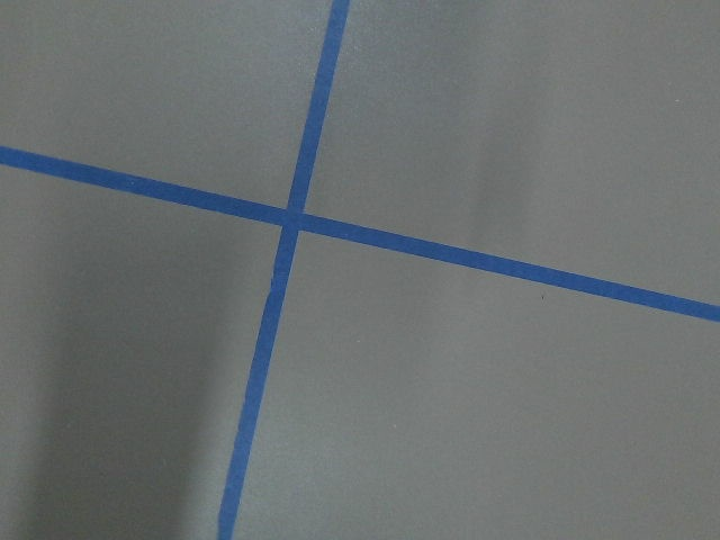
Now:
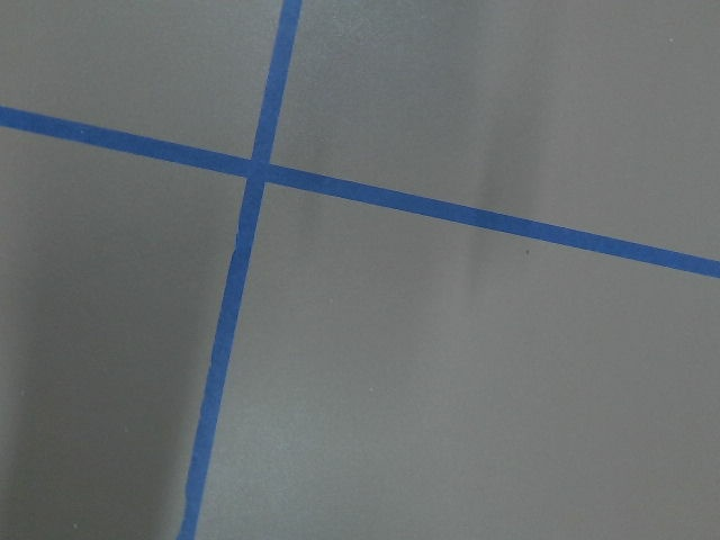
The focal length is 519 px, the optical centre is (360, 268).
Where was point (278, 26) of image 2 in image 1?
[313, 87]
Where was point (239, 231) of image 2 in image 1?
[274, 275]
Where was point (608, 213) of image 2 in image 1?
[617, 260]
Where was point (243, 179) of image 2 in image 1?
[279, 227]
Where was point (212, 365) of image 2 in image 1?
[246, 400]
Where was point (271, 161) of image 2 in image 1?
[305, 211]
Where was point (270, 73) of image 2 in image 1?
[305, 130]
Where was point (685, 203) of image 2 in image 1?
[689, 251]
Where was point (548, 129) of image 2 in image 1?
[561, 183]
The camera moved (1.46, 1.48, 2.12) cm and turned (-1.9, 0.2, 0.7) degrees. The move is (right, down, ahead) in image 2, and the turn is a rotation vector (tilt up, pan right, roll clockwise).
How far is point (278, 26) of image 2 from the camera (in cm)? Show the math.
Match in image 1: (313, 87)
Lens distortion: small
Without the rotation = (313, 87) rotated by (1.9, -0.2, -0.7) degrees = (308, 68)
Disparity in y = 68 - 26 = 42 px
Pixels from centre = 68 - 268 = -200 px
Depth = (focal length * move down - pixels from centre * move ahead) / disparity = (519 * 1.48 - (-200) * 2.12) / 42 = (768.12 - (-424)) / 42 = 1192.12 / 42 = 28.4 cm
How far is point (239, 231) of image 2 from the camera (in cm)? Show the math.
Match in image 1: (274, 275)
Lens distortion: small
Without the rotation = (274, 275) rotated by (1.9, -0.2, -0.7) degrees = (272, 259)
Disparity in x = 272 - 239 = 33 px
Pixels from centre = 272 - 360 = -88 px
Depth = (focal length * move right - pixels from centre * move ahead) / disparity = (519 * 1.46 - (-88) * 2.12) / 33 = (757.74 - (-186.56)) / 33 = 944.3 / 33 = 28.6 cm
